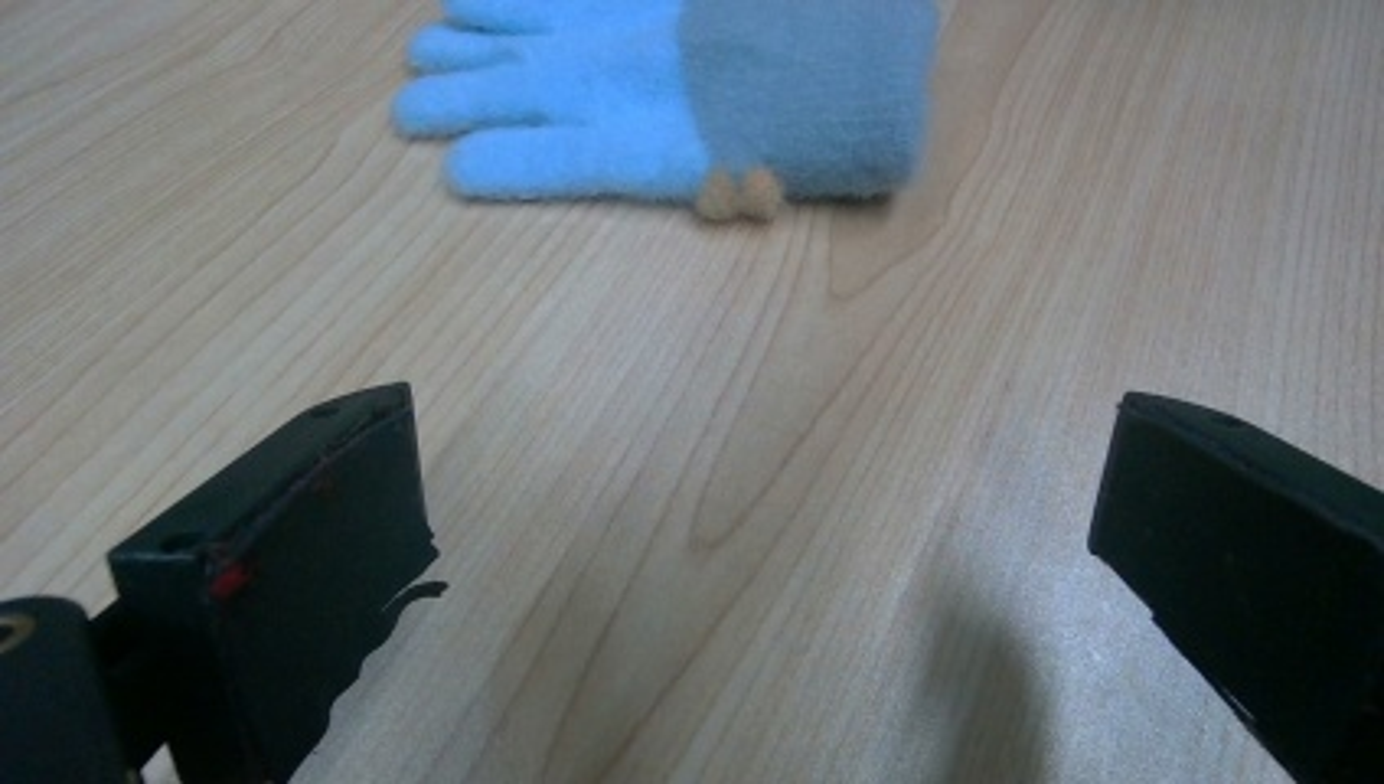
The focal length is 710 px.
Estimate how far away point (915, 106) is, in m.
0.15
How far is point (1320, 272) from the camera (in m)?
0.14
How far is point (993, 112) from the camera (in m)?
0.17
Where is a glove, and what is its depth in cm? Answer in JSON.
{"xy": [670, 99], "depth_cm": 16.1}
